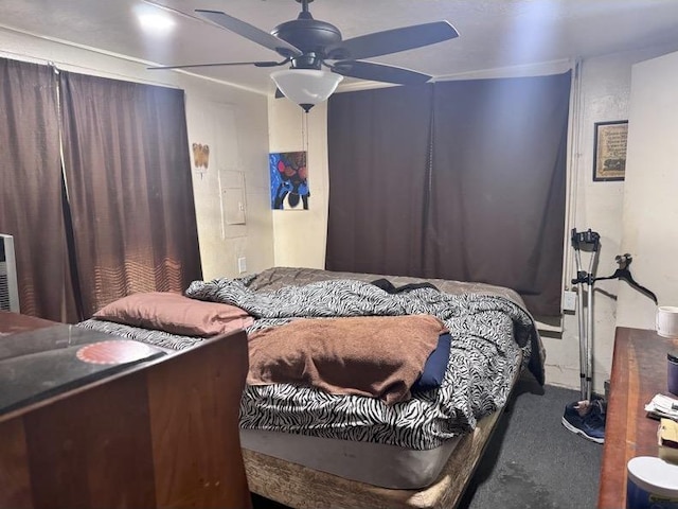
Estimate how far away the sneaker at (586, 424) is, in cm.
253.4
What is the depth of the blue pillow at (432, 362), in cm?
153.8
